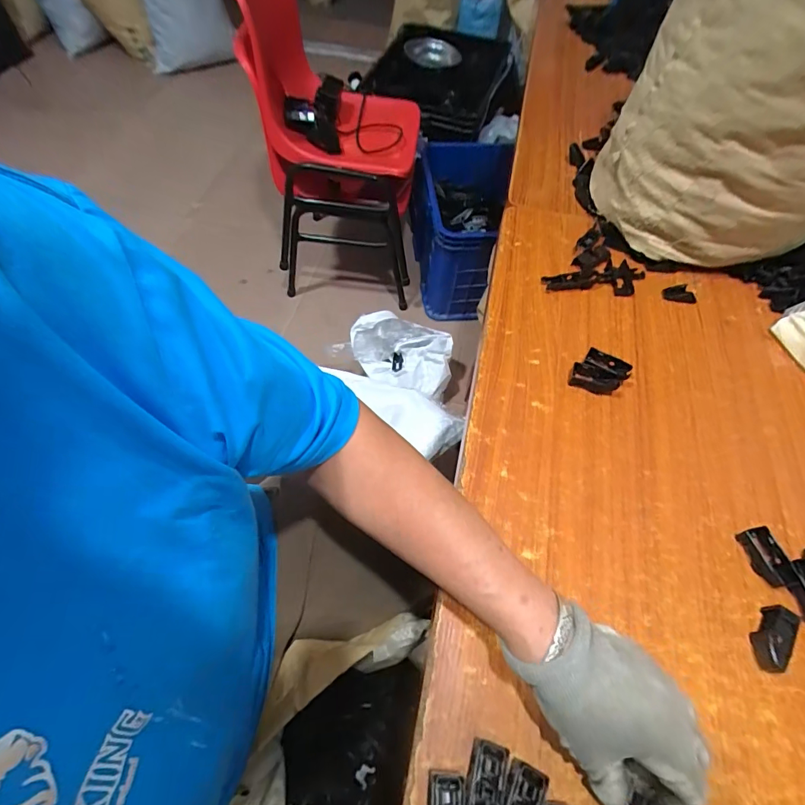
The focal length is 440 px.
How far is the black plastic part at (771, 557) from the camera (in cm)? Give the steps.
Edges: (746, 530), (788, 585)
Physical size ≈ 6.3 cm
Size in the image = √((788 - 746)² + (585 - 530)²) = 69 px
Distance = focal length · physical size / size in the image = 440 · 6.3 / 69 = 40.2 cm
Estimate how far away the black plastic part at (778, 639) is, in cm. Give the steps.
Edges: (781, 604), (764, 671)
Physical size ≈ 5.6 cm
Size in the image = √((781 - 764)² + (671 - 604)²) = 69 px
Distance = focal length · physical size / size in the image = 440 · 5.6 / 69 = 35.7 cm
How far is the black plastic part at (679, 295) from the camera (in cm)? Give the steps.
Edges: (661, 293), (695, 296)
Physical size ≈ 4.4 cm
Size in the image = √((695 - 661)² + (296 - 293)²) = 34 px
Distance = focal length · physical size / size in the image = 440 · 4.4 / 34 = 56.9 cm
